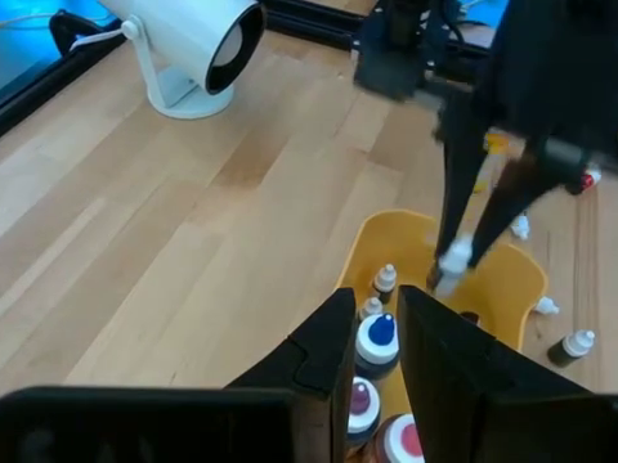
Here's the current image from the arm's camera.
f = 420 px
The distance between the lens and the spot at (271, 18) is 63 cm.
The distance between the lens and the spot at (44, 328) is 34 cm.
The distance between the lens and the spot at (573, 323) is 37 cm.
The distance between the lens and the spot at (110, 138) is 48 cm.
The distance between the lens and the spot at (359, 260) is 33 cm.
